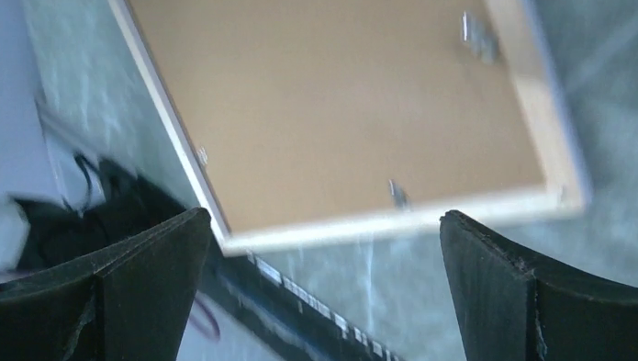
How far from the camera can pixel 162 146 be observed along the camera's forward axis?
1.514 ft

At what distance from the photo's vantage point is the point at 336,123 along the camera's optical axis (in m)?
0.289

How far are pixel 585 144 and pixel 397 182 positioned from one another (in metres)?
0.116

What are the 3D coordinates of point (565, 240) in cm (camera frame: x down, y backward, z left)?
(3.4, -21.6, -13.9)

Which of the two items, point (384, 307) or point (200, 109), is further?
point (200, 109)

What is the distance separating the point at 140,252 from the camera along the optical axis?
10.2 centimetres

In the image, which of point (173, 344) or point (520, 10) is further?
point (520, 10)

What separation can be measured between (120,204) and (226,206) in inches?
6.31

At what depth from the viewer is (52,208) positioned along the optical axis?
428 millimetres

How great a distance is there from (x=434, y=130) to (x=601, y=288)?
0.181 meters

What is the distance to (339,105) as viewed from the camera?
281 millimetres

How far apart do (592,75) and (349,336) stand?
0.955 feet

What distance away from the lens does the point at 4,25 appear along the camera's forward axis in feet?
1.866

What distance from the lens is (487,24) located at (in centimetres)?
20.1

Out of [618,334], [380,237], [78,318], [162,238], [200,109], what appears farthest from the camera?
[200,109]

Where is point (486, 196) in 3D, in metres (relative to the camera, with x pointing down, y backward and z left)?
(0.009, -0.237, -0.102)

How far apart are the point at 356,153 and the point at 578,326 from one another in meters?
0.230

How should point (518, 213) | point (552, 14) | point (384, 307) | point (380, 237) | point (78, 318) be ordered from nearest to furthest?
point (78, 318)
point (552, 14)
point (518, 213)
point (380, 237)
point (384, 307)

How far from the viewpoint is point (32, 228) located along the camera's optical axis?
411mm

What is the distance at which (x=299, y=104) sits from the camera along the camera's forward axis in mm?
304

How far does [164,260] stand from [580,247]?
21.3 centimetres

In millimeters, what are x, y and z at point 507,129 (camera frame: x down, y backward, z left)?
(-29, -214, -104)

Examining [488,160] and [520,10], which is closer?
[520,10]
